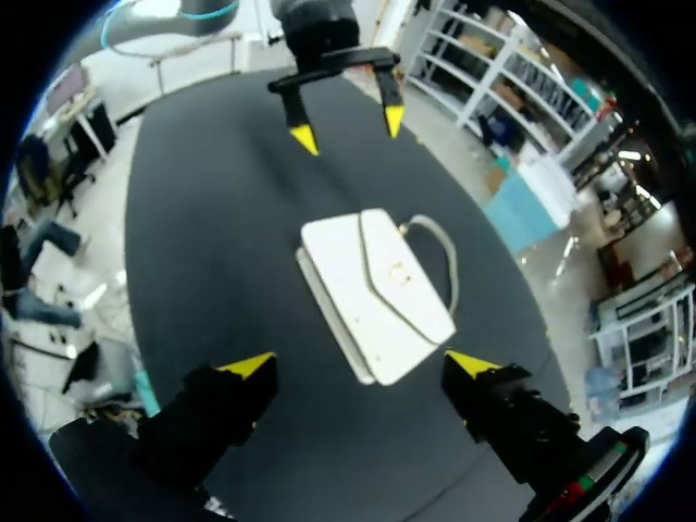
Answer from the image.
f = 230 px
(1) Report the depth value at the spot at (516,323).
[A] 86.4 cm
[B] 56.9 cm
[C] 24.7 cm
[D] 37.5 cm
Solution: [D] 37.5 cm
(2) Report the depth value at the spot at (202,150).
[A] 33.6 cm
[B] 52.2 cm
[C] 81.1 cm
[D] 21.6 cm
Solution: [A] 33.6 cm
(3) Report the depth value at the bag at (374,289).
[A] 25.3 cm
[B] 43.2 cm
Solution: [A] 25.3 cm
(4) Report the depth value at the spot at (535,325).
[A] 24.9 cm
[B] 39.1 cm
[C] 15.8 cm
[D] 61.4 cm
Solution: [B] 39.1 cm
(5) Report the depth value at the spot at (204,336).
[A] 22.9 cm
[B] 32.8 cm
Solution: [A] 22.9 cm
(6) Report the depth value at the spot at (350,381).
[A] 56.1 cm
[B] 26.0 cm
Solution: [B] 26.0 cm
